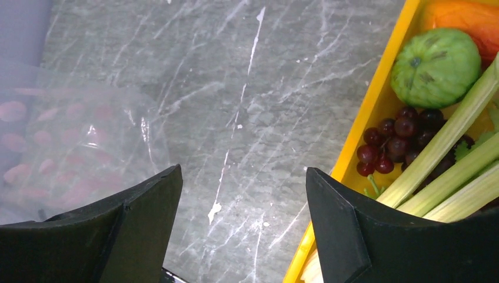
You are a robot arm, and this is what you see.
Sideways distance, fingertips to the celery stalk at x=483, y=154? Round it.
right by 7 inches

Sideways distance, fingertips to the round green fruit? Round it.
right by 6 inches

How far forward along the gripper's pointing direction does the round green fruit sit relative to the gripper's fingertips? Round it.
4 inches

